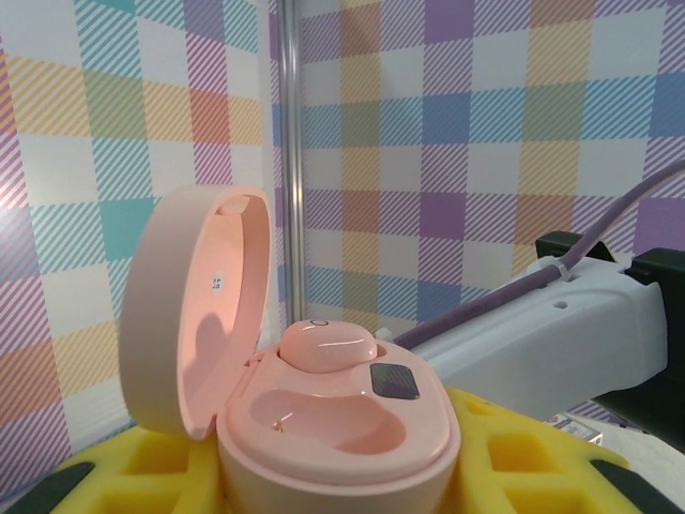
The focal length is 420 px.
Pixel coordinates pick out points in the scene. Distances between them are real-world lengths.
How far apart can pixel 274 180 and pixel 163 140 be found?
28.7cm

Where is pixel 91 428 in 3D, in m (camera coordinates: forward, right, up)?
(0.610, -0.359, -0.250)

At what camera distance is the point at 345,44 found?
2.760 feet

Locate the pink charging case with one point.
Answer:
(353, 455)

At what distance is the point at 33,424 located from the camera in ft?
1.784

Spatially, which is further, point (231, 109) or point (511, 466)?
point (231, 109)

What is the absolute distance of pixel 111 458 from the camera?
6.2 cm

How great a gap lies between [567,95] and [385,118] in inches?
12.49

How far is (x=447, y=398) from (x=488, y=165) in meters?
0.741

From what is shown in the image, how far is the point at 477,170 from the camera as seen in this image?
756 millimetres

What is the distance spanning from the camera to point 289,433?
6.7 centimetres

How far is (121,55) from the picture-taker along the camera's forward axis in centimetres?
60.1

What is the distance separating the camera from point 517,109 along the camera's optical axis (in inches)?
27.73

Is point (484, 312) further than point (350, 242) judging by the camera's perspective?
No

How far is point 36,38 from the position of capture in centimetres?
51.1

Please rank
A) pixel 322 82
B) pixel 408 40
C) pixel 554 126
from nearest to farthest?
1. pixel 554 126
2. pixel 408 40
3. pixel 322 82

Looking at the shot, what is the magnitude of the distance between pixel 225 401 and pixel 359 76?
2.822 feet

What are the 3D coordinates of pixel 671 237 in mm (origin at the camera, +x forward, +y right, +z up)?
(627, 505, 32)
